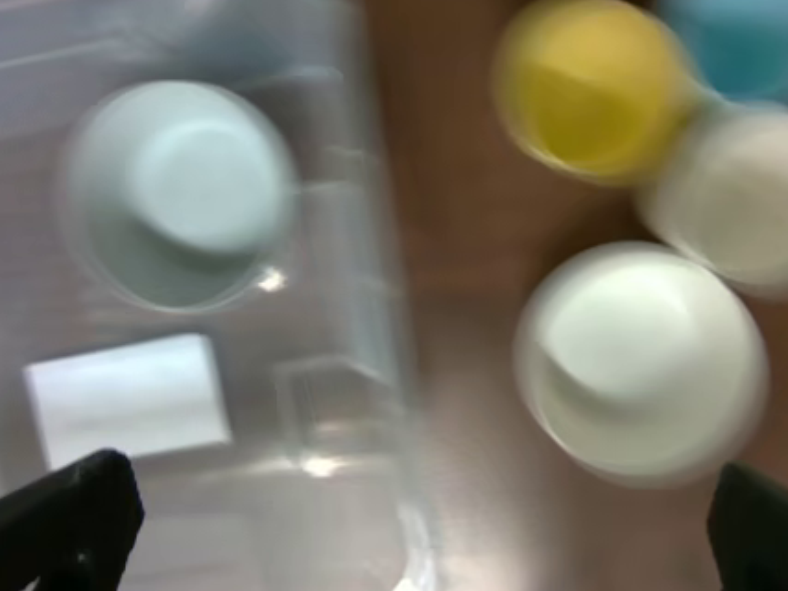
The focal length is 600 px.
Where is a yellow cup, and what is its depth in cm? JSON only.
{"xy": [595, 85], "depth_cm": 27.8}
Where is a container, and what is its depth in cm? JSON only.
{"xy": [286, 538], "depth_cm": 38.6}
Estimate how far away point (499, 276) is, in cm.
36.0
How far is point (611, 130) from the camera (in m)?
0.277
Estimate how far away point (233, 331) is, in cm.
37.3
